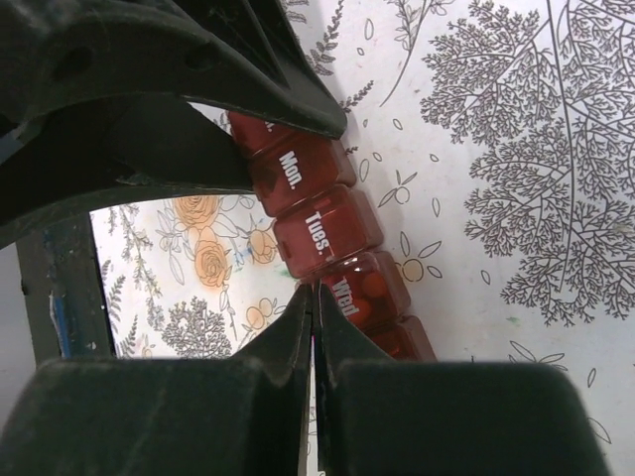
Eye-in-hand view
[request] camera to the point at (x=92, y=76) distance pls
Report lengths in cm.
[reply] roughly 7.1 cm
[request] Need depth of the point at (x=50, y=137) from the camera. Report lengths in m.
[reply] roughly 0.118 m
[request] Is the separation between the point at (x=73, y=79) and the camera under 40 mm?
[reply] no
